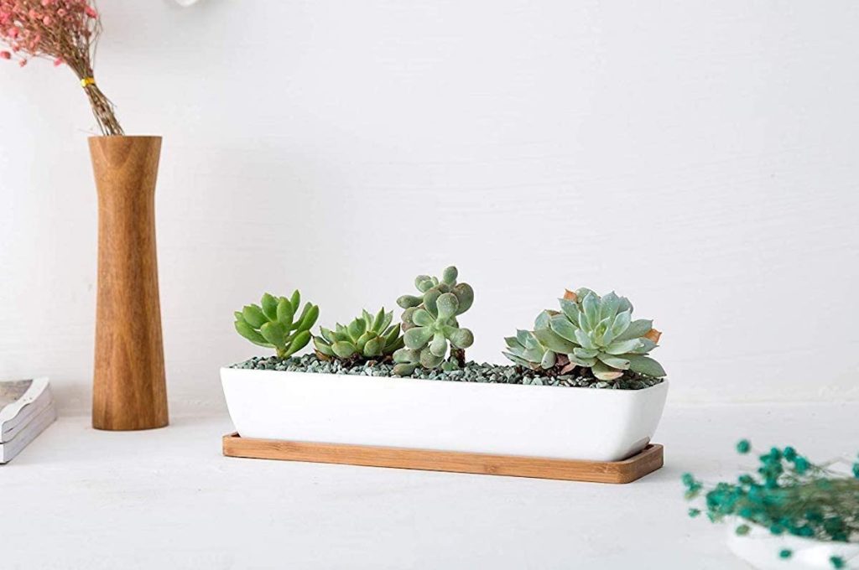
What is the maximum extent of the tall wooden vase located at (128, 286)?
Answer: 20.1 centimetres.
How long is the planter rim located at (440, 380) from one end to the other?
Answer: 27.0 centimetres.
What's nearer the camera in this picture, the tall wooden vase located at (128, 286) or the white ceramic planter located at (444, 413)?
Answer: The white ceramic planter.
